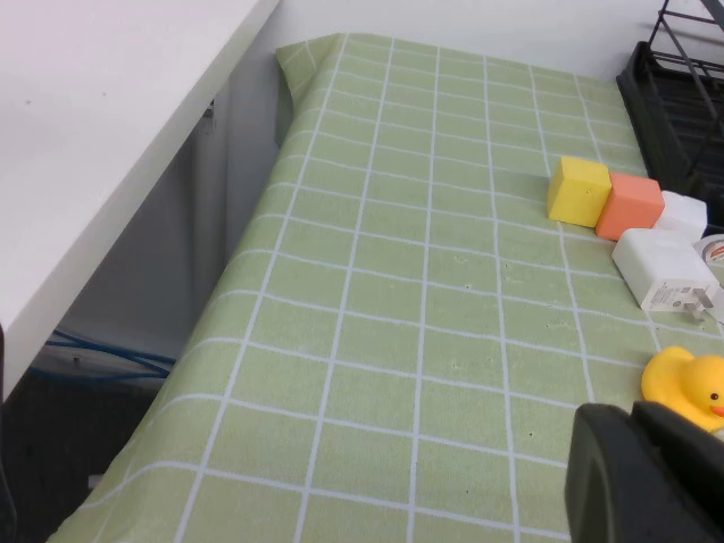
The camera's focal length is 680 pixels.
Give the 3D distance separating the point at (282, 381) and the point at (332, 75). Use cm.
41.6 centimetres
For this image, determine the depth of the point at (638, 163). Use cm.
63.3 centimetres
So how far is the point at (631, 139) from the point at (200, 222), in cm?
51.4 centimetres
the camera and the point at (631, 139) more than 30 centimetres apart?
yes
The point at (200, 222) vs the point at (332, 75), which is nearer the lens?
the point at (332, 75)
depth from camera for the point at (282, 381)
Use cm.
36.4 centimetres
